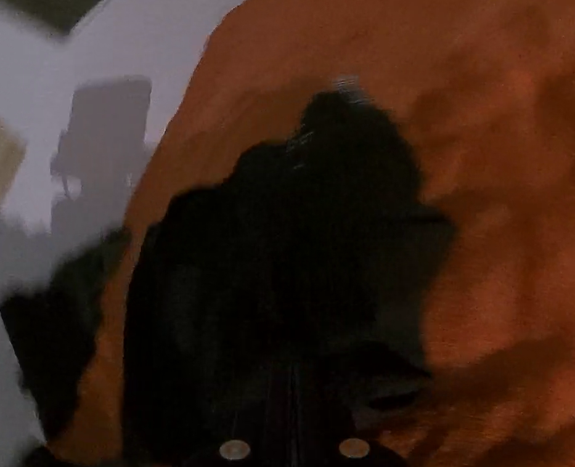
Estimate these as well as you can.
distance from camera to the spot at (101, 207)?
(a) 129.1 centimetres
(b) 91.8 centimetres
(b)
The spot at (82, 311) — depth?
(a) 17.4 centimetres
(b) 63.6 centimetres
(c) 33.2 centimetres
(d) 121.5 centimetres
(b)
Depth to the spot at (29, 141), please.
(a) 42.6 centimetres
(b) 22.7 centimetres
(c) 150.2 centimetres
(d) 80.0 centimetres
(d)
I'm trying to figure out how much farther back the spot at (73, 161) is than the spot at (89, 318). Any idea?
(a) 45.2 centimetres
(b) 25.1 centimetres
(b)
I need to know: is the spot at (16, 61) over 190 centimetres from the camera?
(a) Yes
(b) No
(b)
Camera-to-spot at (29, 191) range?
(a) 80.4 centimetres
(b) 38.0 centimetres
(a)
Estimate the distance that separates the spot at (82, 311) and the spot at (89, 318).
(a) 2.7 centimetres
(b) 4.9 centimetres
(a)
